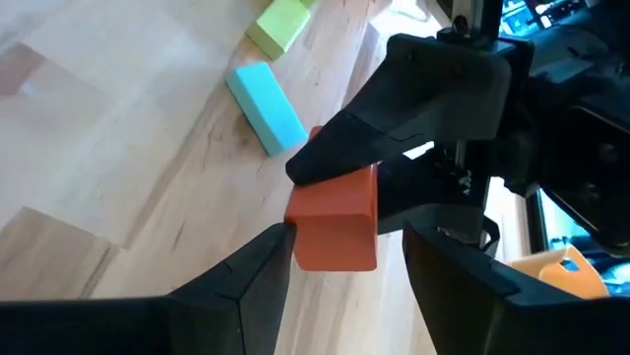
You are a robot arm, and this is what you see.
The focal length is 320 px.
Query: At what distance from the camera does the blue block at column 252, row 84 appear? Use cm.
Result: Around 20.4 cm.
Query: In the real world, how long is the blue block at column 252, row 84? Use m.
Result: It measures roughly 0.059 m.
